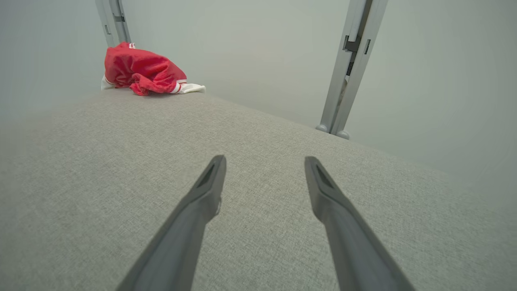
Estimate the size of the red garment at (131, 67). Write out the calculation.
Real size ~ 17.2 cm
Endpoints: (105, 59), (180, 83)
Size in the image = sqrt((180 - 105)**2 + (83 - 59)**2) = 79 px
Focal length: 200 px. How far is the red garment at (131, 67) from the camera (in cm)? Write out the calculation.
Distance = focal length * real size / size in the image = 200 * 17.2 / 79 = 43.5 cm
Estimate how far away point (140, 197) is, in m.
0.213
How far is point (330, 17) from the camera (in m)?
0.509
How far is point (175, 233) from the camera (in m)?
0.063
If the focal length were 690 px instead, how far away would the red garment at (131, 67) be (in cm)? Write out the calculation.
Distance = focal length * real size / size in the image = 690 * 17.2 / 79 = 150.2 cm
